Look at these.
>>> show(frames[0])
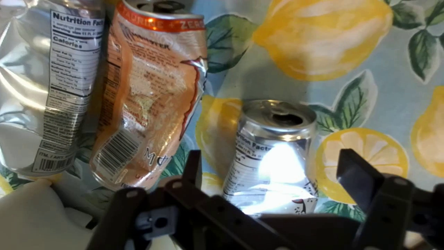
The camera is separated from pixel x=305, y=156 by 7.2 in.
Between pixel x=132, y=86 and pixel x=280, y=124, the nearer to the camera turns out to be pixel x=280, y=124.
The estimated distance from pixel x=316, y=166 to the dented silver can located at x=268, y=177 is 2.6 in.
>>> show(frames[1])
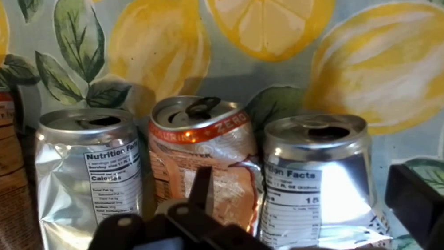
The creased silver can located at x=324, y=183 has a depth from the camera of 6.2 in.
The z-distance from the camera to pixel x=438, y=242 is 3.4 in.
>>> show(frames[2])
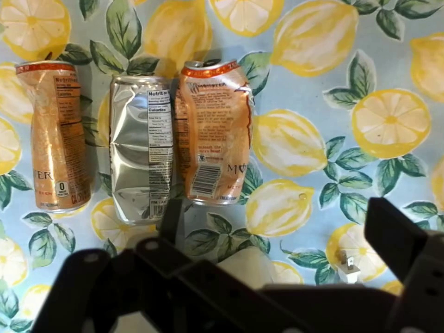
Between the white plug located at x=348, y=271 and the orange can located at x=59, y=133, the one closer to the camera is the orange can.
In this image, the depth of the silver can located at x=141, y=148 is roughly 13.6 in.
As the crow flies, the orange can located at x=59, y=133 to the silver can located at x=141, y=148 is 3.2 in.
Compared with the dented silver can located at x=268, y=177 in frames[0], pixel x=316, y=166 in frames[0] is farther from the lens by 1.6 in.
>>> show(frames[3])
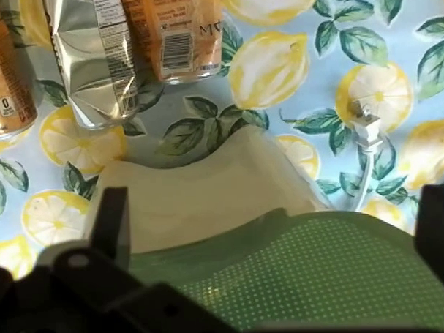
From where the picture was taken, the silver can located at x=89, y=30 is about 16.7 in away.
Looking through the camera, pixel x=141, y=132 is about 20.4 in away.
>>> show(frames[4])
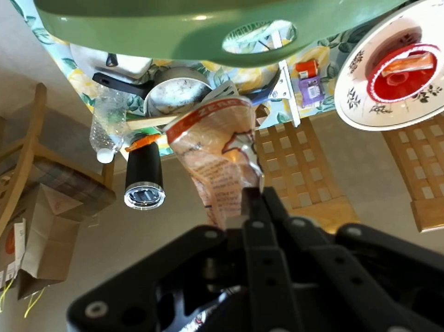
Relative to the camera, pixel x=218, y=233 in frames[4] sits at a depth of 4.7 in.
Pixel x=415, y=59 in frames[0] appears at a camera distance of 7.2 in.
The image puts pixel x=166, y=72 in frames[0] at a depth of 7.1 in.
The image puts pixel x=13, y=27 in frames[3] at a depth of 18.0 in.
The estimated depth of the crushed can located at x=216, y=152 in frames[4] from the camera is 6.6 in.
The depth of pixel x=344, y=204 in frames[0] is 9.4 in.
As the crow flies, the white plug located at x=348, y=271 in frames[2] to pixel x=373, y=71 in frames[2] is 8.8 in.
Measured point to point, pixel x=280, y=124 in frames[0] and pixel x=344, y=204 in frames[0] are 4.8 in apart.
